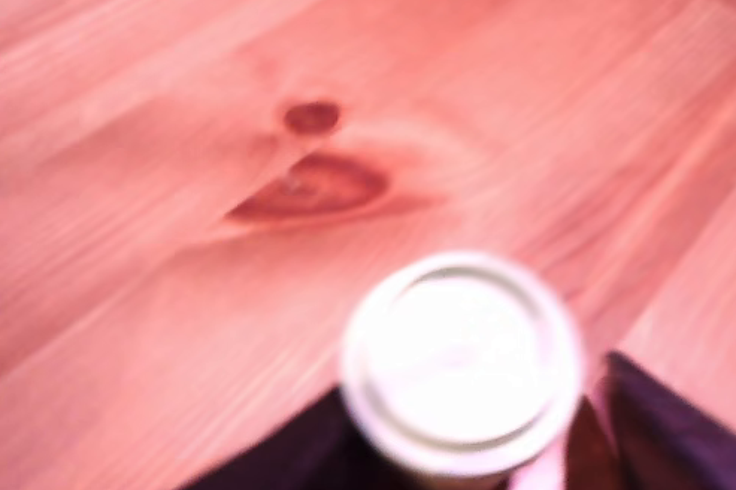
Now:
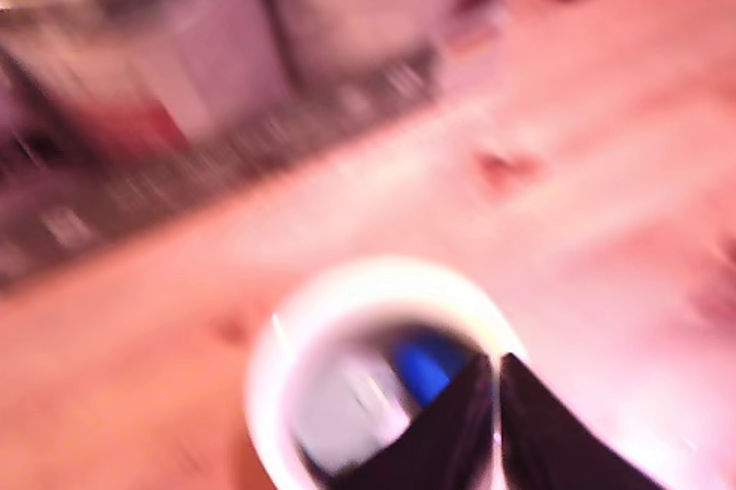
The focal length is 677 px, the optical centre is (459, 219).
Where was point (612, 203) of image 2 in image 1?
[59, 100]
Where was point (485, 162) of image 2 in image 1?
out of view
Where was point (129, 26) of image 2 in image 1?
out of view
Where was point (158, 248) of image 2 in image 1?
out of view
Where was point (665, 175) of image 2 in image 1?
[159, 42]
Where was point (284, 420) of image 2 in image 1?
out of view
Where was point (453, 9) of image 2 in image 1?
out of view
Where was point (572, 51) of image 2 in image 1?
out of view
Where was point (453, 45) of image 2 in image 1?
out of view
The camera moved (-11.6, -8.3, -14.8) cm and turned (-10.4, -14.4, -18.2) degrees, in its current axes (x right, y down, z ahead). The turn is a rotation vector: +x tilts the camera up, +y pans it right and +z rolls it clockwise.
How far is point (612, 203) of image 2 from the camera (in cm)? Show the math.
In image 1: (59, 100)
Lens distortion: small
Corrected for the turn = (59, 100) rotated by (10.4, 14.4, 18.2) degrees = (315, -103)
Shift in y = -103 - 203 = -306 px
Pixels from centre = -103 - 219 = -322 px
Depth = (focal length * move down - pixels from centre * move ahead) / shift = (677 * (-8.3) - (-322) * (-14.8)) / (-306) = (-5619.1 - 4765.6) / (-306) = -10384.7 / (-306) = 33.9 cm
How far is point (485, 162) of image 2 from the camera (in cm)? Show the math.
In image 1: out of view, so can't triangulate
Depth ~ 34.9 cm
